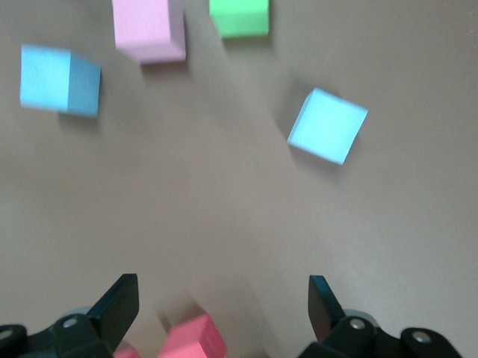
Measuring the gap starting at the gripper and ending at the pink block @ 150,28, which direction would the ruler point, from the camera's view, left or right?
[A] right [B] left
[B] left
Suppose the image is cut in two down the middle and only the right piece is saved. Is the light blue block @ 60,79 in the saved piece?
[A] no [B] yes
[A] no
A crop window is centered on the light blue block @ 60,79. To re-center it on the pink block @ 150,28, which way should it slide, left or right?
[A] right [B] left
[A] right
